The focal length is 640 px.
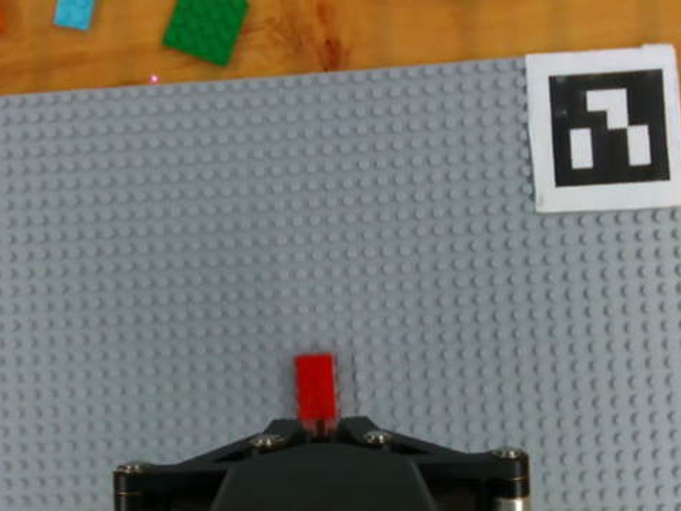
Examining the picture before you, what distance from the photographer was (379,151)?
29.1cm

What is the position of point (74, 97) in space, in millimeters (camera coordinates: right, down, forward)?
(-124, -74, 298)

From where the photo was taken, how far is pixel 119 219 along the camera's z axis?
296 mm

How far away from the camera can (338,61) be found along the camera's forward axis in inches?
11.65

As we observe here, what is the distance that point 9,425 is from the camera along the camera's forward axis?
294mm

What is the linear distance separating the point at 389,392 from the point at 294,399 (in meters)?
0.043

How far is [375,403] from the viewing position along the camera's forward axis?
0.947 feet

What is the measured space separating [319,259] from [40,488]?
0.167 m

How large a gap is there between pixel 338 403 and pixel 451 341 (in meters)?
0.058

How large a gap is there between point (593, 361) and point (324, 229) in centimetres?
13.3

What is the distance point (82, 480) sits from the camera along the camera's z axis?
0.290 m

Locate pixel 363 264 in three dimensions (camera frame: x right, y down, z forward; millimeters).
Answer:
(11, 4, 291)

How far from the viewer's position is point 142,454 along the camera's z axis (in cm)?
29.1

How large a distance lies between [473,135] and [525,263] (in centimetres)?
6.2

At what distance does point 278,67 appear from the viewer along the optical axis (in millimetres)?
297

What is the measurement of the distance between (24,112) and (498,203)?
0.223m

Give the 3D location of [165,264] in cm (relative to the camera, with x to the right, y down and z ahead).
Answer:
(-8.1, 0.4, 29.3)

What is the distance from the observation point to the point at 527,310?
11.34 inches
